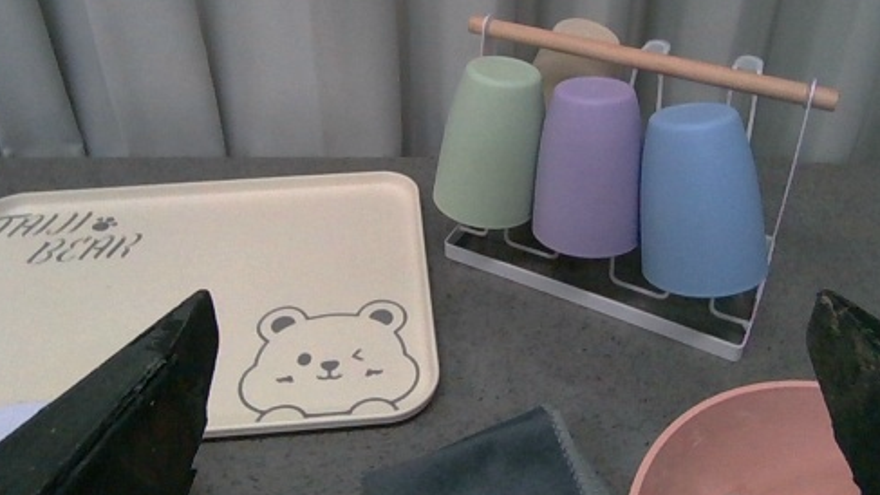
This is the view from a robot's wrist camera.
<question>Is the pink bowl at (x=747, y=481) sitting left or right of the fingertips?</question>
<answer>The pink bowl at (x=747, y=481)? right.</answer>
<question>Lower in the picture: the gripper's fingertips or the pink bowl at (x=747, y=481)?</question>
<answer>The pink bowl at (x=747, y=481) is lower in the picture.</answer>
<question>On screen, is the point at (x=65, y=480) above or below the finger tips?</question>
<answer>In the picture, the point at (x=65, y=480) is below the finger tips.</answer>
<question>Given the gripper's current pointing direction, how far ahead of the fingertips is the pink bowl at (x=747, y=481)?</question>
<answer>It's 5.6 inches.</answer>
